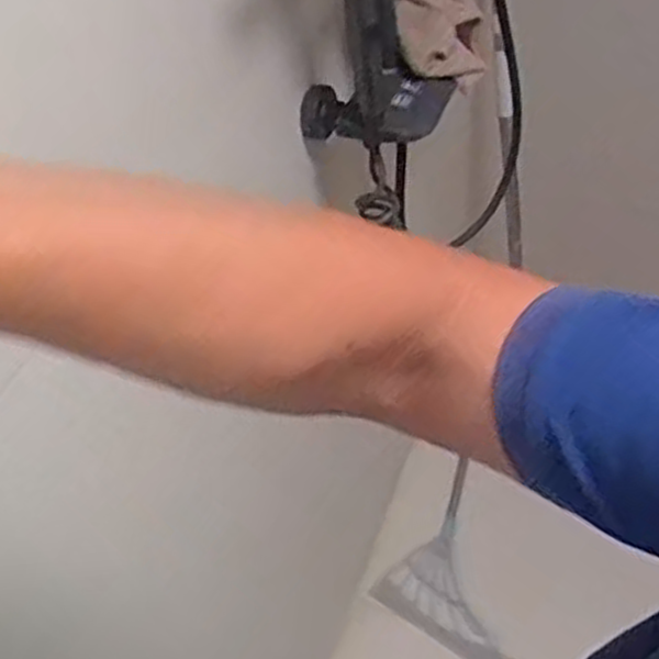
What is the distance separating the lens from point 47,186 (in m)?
0.301

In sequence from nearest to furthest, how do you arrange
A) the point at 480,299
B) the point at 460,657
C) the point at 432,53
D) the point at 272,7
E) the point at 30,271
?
1. the point at 30,271
2. the point at 480,299
3. the point at 272,7
4. the point at 432,53
5. the point at 460,657

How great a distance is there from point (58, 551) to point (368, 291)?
1198mm

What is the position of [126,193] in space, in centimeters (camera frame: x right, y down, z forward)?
(-7.5, -5.0, 31.7)

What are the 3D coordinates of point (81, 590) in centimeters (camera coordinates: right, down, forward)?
(-39.1, 40.8, 141.6)

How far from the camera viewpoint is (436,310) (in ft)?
1.082

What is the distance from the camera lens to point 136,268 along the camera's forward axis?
0.998 ft

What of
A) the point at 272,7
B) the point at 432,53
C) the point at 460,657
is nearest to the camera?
the point at 272,7

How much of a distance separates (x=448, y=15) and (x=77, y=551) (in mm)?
1005

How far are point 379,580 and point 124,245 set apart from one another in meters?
1.418

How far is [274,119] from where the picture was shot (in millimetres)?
895

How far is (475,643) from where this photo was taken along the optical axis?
1590mm

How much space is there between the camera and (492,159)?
155.0 centimetres

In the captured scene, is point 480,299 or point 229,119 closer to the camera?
point 480,299

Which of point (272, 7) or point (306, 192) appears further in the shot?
point (306, 192)

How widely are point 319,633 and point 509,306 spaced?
1.408m

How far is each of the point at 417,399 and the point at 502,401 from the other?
47 millimetres

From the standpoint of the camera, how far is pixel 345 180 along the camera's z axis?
1.200 metres

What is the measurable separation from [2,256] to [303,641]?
144.2 cm

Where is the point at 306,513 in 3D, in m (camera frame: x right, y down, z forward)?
(-0.041, 0.331, 1.621)

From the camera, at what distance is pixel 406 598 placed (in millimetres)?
1622

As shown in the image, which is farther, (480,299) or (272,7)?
(272,7)

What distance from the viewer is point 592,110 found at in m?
1.579
